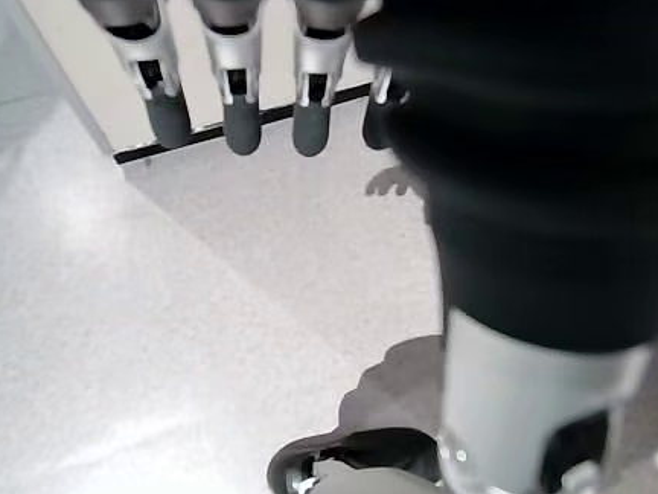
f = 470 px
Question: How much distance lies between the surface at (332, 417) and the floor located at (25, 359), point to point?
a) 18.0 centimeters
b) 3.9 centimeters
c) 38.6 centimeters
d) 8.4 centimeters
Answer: c

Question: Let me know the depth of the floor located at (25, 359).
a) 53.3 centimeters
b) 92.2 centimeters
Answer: a

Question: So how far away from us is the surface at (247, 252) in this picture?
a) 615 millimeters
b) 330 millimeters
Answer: a

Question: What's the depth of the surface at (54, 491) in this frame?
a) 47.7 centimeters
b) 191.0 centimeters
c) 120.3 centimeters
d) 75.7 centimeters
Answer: a

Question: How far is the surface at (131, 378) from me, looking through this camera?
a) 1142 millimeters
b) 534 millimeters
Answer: b

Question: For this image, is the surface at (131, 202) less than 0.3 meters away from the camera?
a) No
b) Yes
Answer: a

